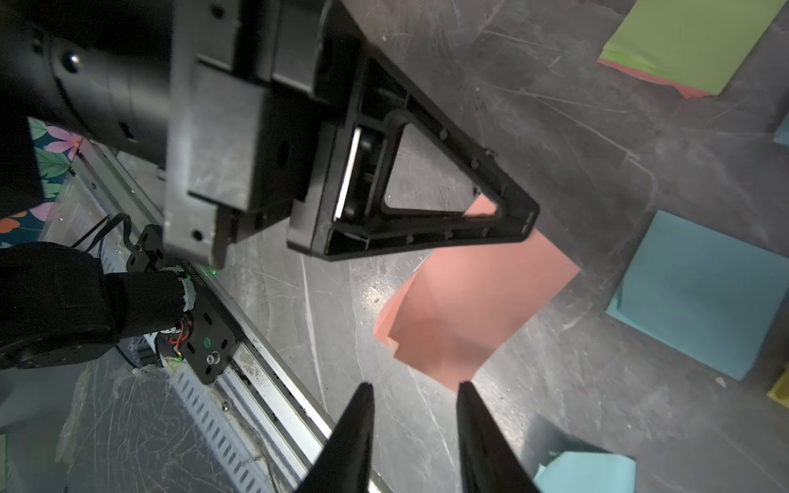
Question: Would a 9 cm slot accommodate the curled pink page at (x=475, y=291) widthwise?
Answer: yes

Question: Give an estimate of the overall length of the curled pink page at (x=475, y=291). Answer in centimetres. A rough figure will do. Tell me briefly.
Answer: 8 cm or so.

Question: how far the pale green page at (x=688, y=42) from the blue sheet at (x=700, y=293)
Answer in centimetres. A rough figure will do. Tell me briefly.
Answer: Around 16 cm.

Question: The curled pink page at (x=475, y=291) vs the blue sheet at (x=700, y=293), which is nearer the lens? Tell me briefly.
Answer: The curled pink page.

